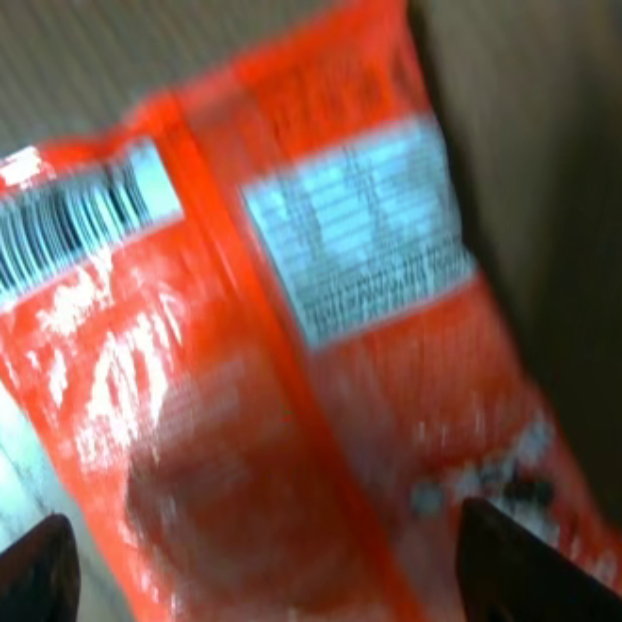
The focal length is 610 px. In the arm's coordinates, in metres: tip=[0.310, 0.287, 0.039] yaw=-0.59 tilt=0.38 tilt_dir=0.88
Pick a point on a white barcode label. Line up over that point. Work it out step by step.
White barcode label: pixel (25, 236)
Going straight down, the gripper lands at: (248, 516)
Error right in the picture ~ -0.039 m
Error up in the picture ~ 0.052 m
Picture right, in the arm's axes = (cos(yaw), sin(yaw)) = (cos(-0.59), sin(-0.59)) = (0.831, -0.556)
Picture up, in the arm's axes = (-sin(yaw), cos(yaw)) = (0.556, 0.831)
Move = error right * picture right + error up * picture up = -0.039 * (0.831, -0.556) + 0.052 * (0.556, 0.831) = (-0.003, 0.065) m
Goal = tip + move = (0.310, 0.287) + (-0.003, 0.065) = (0.307, 0.352) m
Length of the move = sqrt((-0.003)**2 + 0.065**2) = 0.065 m
Lined up to begin with (within 0.02 m)? 0.065 >= 0.02, so no
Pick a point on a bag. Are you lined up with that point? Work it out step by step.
Bag: pixel (202, 266)
Going straight down, the gripper lands at: (248, 516)
Error right in the picture ~ -0.007 m
Error up in the picture ~ 0.047 m
Picture right, in the arm's axes = (cos(yaw), sin(yaw)) = (cos(-0.59), sin(-0.59)) = (0.831, -0.556)
Picture up, in the arm's axes = (-sin(yaw), cos(yaw)) = (0.556, 0.831)
Move = error right * picture right + error up * picture up = -0.007 * (0.831, -0.556) + 0.047 * (0.556, 0.831) = (0.020, 0.043) m
Goal = tip + move = (0.310, 0.287) + (0.020, 0.043) = (0.330, 0.330) m
Length of the move = sqrt(0.020**2 + 0.043**2) = 0.047 m
Lined up (within 0.02 m)? 0.047 >= 0.02, so no
